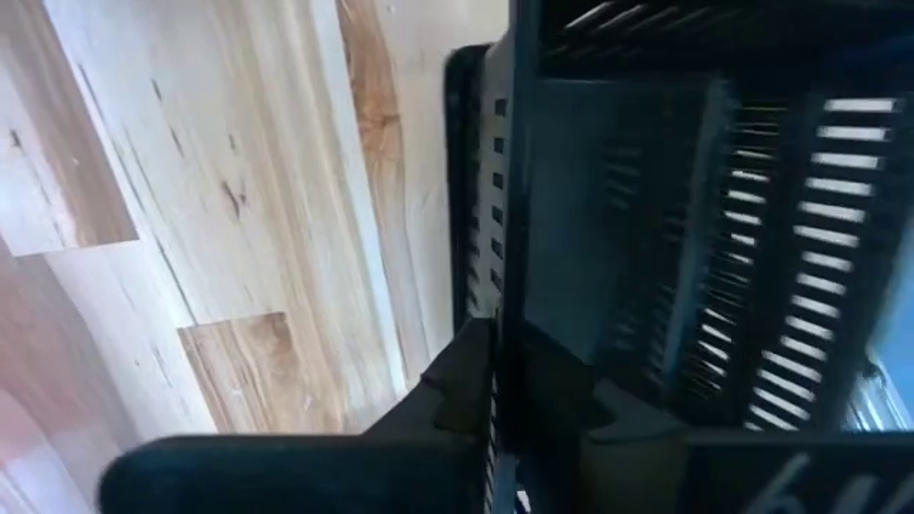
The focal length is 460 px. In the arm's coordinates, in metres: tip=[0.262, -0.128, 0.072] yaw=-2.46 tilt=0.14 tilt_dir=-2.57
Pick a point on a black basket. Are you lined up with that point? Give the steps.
Black basket: at (680, 143)
Going straight down, the gripper lands at: (455, 231)
Offset right in the image ≈ 0.091 m
Offset up in the image ≈ 0.034 m
Image right, in the arm's axes = (cos(yaw), sin(yaw)) = (cos(-2.46), sin(-2.46)) = (-0.777, -0.630)
Image up, in the arm's axes = (-sin(yaw), cos(yaw)) = (0.630, -0.777)
Move = offset right × image right + offset up × image up = 0.091 × (-0.777, -0.630) + 0.034 × (0.630, -0.777) = (-0.049, -0.084) m
New position = tip + move = (0.262, -0.128) + (-0.049, -0.084) = (0.213, -0.212) m
Length of the move = √((-0.049)² + (-0.084)²) = 0.097 m
Lined up (within 0.02 m)? 0.097 ≥ 0.02, so no
